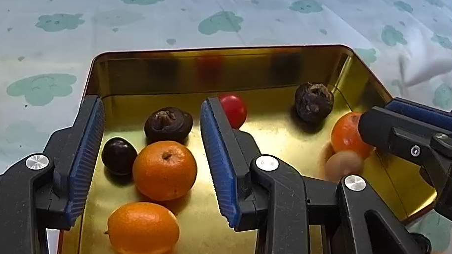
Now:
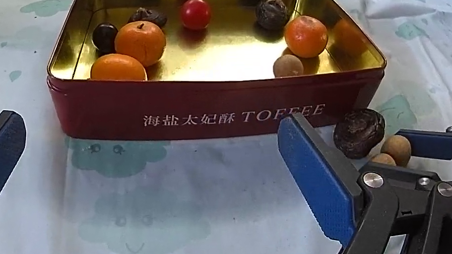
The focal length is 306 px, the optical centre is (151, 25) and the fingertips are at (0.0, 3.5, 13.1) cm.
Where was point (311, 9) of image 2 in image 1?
[351, 83]
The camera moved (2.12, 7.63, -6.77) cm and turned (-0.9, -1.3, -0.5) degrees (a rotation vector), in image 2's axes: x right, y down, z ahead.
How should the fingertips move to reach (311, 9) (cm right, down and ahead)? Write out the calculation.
In image 1: (351, 83)
Lens distortion: too large to triangulate
Depth by eye ≈ 29.2 cm
Right of the camera ≈ 16.9 cm
Down from the camera ≈ -1.7 cm
Offset = (right, down, depth) - fingertips = (16.9, -1.7, 29.2) - (0.0, 3.5, 13.1) = (16.9, -5.2, 16.1) cm
If I closed now, would that point be between the fingertips? no
